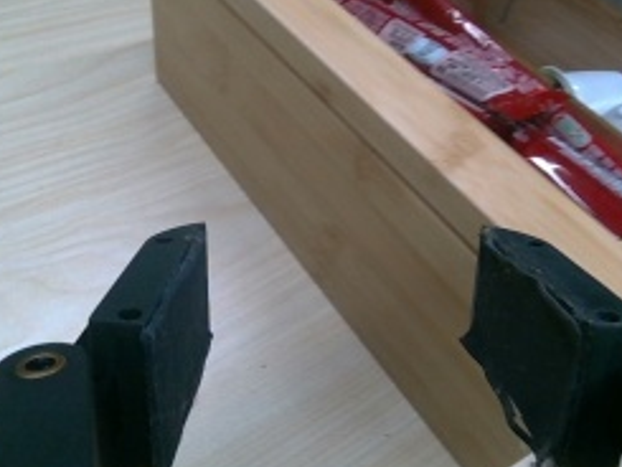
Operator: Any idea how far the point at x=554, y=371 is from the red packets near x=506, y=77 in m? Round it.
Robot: That's roughly 0.12 m.
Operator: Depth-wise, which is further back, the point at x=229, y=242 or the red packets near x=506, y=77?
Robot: That would be the point at x=229, y=242.
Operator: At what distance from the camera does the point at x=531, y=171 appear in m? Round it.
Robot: Its depth is about 0.14 m.
